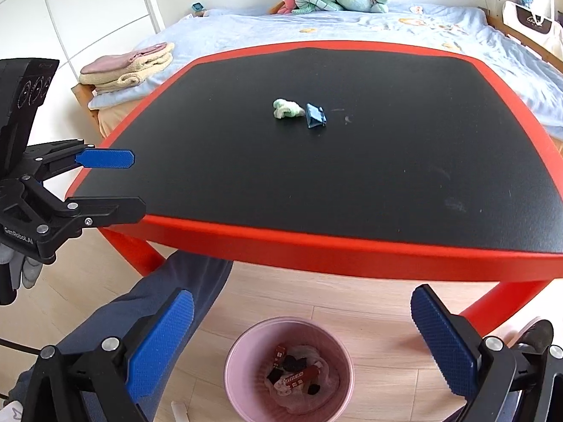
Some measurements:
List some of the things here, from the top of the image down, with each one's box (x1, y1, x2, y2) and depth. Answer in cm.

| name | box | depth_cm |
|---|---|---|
| folded blanket | [81, 42, 167, 74] | 67.5 |
| folded blanket | [79, 43, 175, 86] | 66.6 |
| folded blanket | [95, 53, 173, 93] | 68.1 |
| red candy wrapper | [273, 345, 287, 368] | 51.7 |
| red candy wrapper | [281, 365, 320, 389] | 48.8 |

